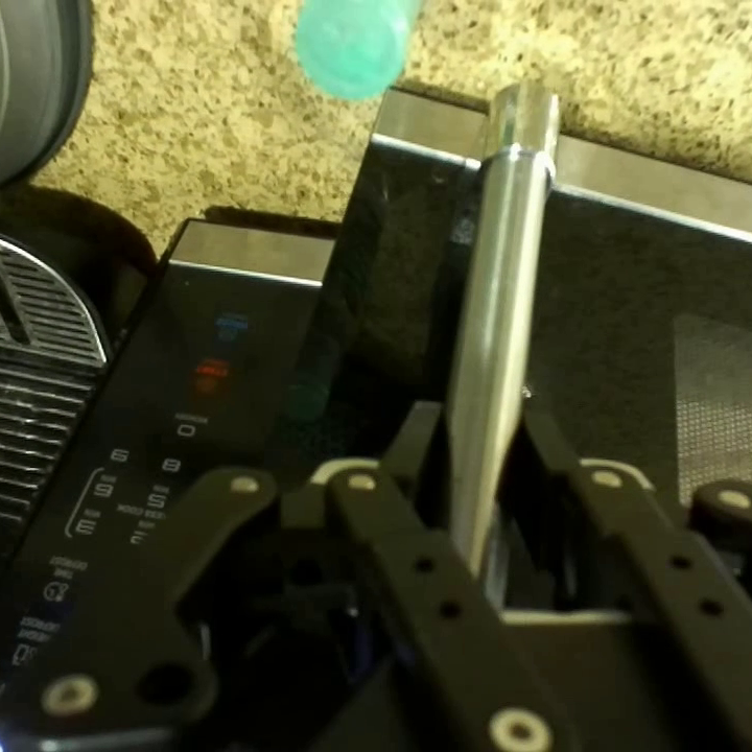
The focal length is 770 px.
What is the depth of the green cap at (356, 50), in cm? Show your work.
Actual span ≈ 2.3 cm
Edges: (295, 50), (407, 50)
Apparent span = 407 - 295 = 112 px
Depth = focal length × actual span / apparent span = 770 × 2.3 / 112 = 15.8 cm
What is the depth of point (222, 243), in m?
0.32
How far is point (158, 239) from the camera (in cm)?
37.7
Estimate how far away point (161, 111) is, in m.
0.32
